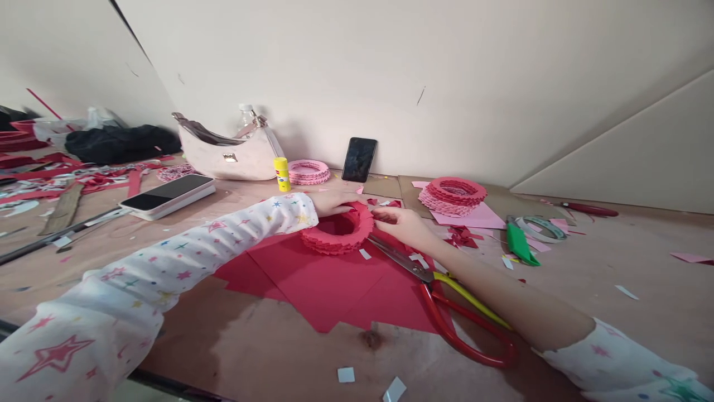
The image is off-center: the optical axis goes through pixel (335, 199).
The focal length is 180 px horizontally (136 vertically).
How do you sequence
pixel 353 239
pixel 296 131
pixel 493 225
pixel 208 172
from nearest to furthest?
1. pixel 353 239
2. pixel 493 225
3. pixel 208 172
4. pixel 296 131

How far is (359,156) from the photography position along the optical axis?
0.504 m

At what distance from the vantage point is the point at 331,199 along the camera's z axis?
0.279 metres

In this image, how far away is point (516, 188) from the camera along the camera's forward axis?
0.541 meters

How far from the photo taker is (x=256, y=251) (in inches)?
11.42

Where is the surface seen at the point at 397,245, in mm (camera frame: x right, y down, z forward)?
(115, 114, 325)

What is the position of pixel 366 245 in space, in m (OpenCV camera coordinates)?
(0.056, 0.110, 0.313)

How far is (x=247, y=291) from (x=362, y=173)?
1.430ft

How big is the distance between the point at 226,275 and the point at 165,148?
75.1 centimetres

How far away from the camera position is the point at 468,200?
0.377 m

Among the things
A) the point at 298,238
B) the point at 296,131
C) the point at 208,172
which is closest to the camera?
the point at 298,238

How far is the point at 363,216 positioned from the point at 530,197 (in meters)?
0.593

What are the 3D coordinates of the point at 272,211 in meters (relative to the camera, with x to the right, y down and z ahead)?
(-0.086, 0.022, 0.242)

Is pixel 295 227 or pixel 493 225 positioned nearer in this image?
pixel 295 227

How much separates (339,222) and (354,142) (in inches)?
11.91

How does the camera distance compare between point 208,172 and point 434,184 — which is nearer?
point 434,184

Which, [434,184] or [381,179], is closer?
[434,184]

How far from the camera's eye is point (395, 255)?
297mm

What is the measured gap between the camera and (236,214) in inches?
9.10

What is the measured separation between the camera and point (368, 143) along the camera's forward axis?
0.486m

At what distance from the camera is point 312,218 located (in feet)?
0.855

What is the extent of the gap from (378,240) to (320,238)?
0.122 metres

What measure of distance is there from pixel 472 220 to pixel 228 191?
23.43 inches
